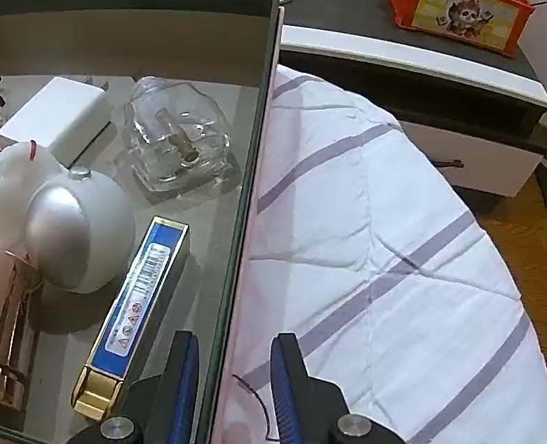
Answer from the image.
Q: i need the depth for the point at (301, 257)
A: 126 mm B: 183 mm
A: B
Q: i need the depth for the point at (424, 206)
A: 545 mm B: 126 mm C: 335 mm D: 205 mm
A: D
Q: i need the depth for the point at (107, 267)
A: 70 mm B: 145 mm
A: B
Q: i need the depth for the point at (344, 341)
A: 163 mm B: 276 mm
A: A
